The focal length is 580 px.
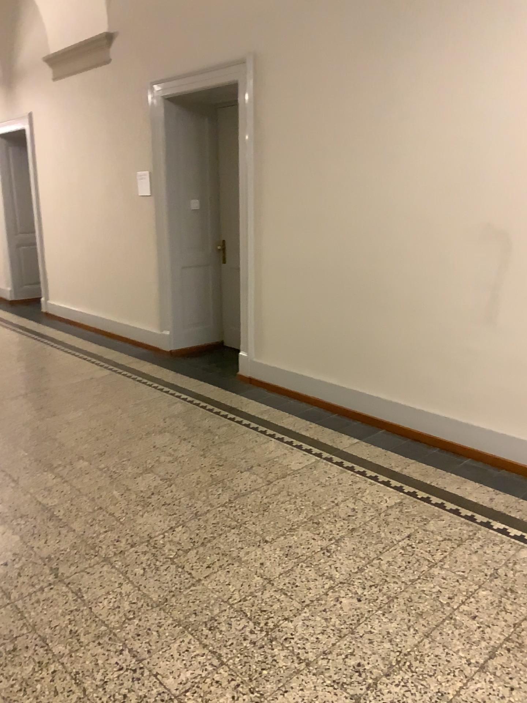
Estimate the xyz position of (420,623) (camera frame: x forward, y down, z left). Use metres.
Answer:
(2.13, 1.02, -0.58)

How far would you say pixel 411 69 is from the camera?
3395 millimetres

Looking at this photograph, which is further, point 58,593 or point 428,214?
point 428,214

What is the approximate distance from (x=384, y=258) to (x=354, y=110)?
38.2 inches

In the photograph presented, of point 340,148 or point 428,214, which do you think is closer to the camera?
point 428,214

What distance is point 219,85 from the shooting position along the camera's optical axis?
472 centimetres

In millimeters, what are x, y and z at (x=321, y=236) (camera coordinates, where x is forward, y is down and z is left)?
(4109, -761, -416)

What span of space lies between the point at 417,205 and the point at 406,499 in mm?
1729

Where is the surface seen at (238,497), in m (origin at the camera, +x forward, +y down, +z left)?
(3.05, 0.80, 0.12)

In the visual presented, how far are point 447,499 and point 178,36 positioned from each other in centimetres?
419

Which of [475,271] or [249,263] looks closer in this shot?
[475,271]

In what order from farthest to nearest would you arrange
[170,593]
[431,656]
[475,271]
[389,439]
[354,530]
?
[389,439], [475,271], [354,530], [170,593], [431,656]

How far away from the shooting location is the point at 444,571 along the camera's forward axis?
242cm

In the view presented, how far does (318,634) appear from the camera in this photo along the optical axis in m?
2.08

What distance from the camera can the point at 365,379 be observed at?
159 inches

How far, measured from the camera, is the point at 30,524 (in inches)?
109

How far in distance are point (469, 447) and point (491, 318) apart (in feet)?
2.58

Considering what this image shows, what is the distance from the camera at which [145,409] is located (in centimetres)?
427

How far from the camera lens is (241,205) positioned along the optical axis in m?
4.61

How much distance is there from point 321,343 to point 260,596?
228 centimetres

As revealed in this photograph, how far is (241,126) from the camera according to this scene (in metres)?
4.47

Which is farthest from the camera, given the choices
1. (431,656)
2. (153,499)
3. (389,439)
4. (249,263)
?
(249,263)

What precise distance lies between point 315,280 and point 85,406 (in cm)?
194
